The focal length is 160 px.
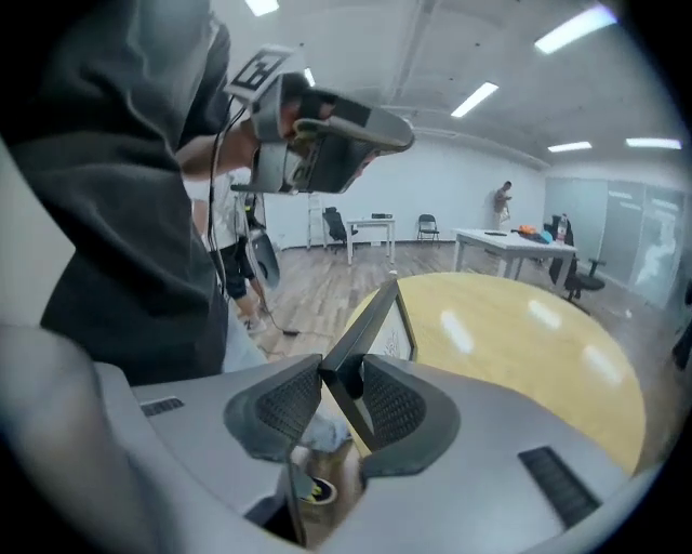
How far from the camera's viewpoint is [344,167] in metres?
0.16

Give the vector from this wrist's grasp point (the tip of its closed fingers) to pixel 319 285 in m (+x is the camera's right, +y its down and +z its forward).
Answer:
(-0.322, 0.082, 2.104)

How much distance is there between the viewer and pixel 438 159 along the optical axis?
334.1cm

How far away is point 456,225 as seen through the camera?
12.704ft

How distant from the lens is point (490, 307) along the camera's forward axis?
0.934 ft

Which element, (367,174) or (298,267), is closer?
(298,267)

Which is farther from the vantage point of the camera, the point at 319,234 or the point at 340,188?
the point at 319,234

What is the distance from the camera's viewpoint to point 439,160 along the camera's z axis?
3.35m

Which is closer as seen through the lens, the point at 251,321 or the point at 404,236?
the point at 251,321

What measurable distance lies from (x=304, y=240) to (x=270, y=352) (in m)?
3.61

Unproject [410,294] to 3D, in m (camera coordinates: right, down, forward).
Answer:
(0.162, 0.048, 0.379)

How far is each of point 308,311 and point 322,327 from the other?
1.069 ft

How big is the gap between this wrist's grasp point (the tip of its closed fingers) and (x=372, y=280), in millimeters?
2154

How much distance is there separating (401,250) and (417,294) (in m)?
3.49

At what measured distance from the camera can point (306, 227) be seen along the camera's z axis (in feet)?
13.88

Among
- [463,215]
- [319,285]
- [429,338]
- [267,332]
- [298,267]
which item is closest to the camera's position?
[429,338]

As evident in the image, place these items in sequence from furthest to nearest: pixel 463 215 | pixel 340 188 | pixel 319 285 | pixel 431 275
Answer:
pixel 463 215 → pixel 319 285 → pixel 431 275 → pixel 340 188

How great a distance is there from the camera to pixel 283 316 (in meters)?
1.58

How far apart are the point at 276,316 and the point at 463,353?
1.67m

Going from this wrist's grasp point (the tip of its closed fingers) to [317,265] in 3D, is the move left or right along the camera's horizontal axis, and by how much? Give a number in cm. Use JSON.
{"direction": "left", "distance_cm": 47.7}

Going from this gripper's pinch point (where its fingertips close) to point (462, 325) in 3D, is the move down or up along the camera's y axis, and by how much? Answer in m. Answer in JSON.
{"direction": "down", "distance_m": 0.039}

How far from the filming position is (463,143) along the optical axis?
119.53 inches

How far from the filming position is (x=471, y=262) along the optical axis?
99.97 inches

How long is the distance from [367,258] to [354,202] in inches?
70.12

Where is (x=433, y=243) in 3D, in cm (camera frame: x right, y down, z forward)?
(241.9, -84.7, 407.0)

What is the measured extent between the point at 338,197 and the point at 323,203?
44.0cm

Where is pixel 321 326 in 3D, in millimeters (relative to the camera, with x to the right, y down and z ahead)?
(-195, 454, 1413)
